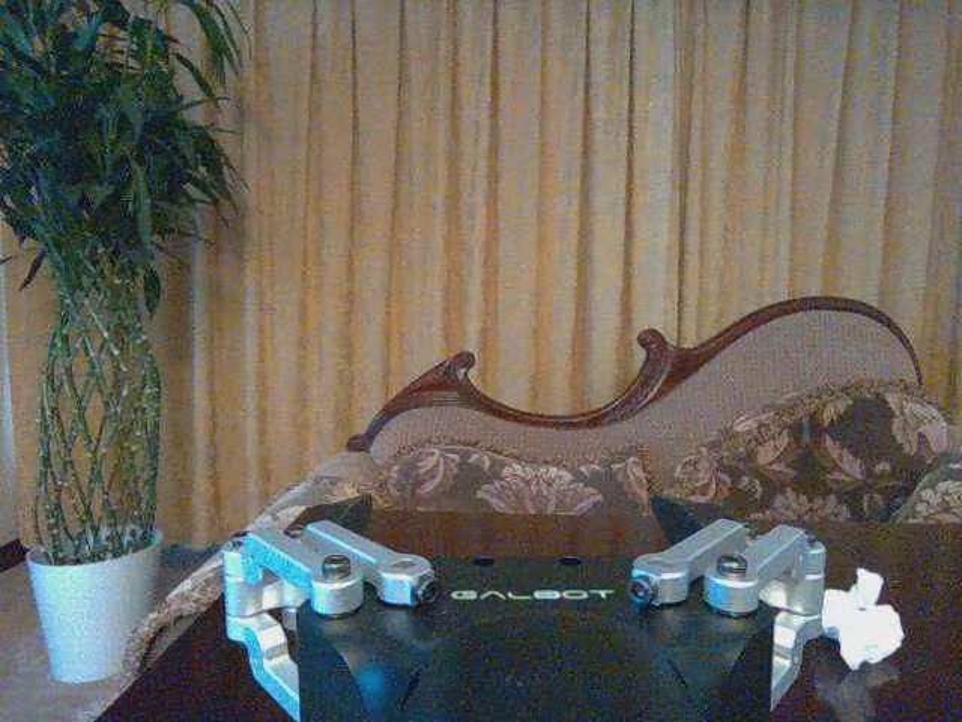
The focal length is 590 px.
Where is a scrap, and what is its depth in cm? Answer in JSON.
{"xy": [860, 617], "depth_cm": 35.1}
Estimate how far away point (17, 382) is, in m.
2.29
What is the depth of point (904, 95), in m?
2.21
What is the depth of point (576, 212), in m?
2.23
